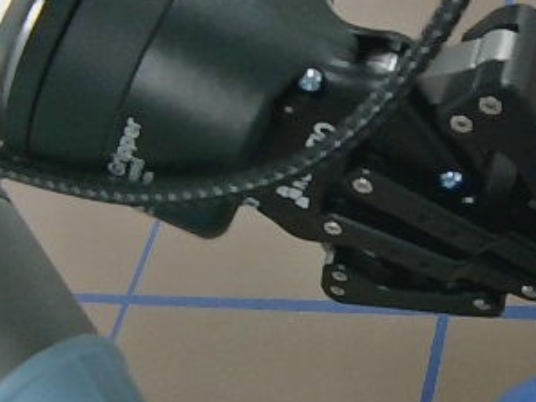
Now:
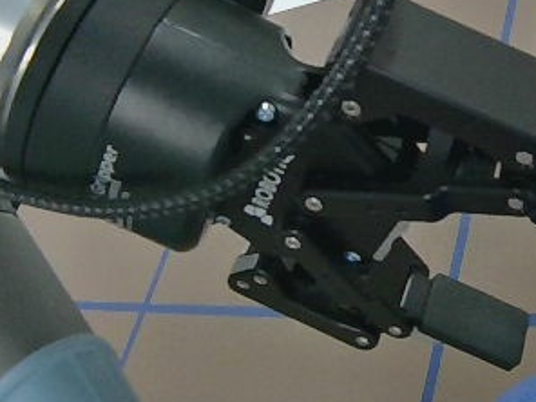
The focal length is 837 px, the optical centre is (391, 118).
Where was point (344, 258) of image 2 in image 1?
moved
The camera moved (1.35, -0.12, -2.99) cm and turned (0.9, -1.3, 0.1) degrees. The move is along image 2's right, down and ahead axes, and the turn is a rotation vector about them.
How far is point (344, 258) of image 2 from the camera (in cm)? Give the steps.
In image 1: it moved, so can't triangulate
Depth by eye ≈ 28.4 cm
